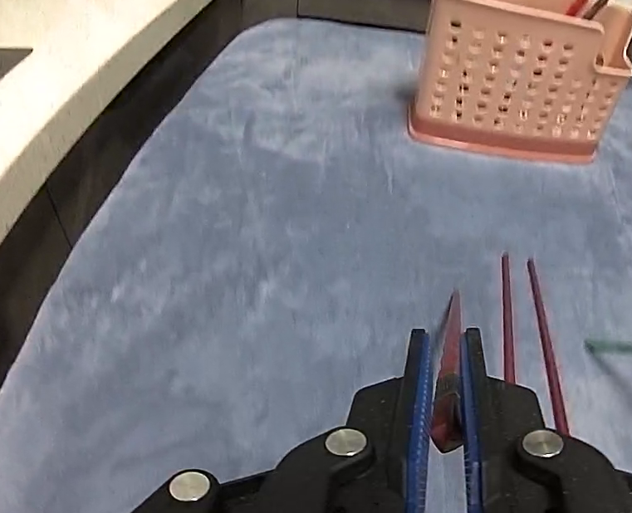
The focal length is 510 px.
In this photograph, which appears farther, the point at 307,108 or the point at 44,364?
the point at 307,108

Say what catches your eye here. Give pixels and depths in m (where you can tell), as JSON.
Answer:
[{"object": "red chopstick", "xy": [448, 378]}, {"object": "pink holder", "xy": [518, 77], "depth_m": 0.373}, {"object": "blue mat", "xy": [245, 268], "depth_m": 0.346}]

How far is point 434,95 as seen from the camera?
1.346 ft

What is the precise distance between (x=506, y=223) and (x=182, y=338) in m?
0.253

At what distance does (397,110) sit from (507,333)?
25.4 centimetres

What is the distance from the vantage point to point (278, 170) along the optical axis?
410mm

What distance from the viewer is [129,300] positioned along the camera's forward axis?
0.328m

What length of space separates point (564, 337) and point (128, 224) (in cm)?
32.3

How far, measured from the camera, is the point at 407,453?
0.271ft

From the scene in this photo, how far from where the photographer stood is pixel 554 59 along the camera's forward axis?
13.87 inches

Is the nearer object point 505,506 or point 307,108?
point 505,506

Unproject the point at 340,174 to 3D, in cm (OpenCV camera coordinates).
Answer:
(1.9, -6.6, 40.9)

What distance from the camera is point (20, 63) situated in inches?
16.85

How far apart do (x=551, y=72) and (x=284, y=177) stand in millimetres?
234

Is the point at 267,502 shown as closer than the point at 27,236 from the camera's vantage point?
Yes

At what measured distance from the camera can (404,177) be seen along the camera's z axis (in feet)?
1.346

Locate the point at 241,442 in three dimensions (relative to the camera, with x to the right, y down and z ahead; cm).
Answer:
(-4.5, 10.1, 26.9)

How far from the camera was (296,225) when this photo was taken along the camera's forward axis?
1.219ft
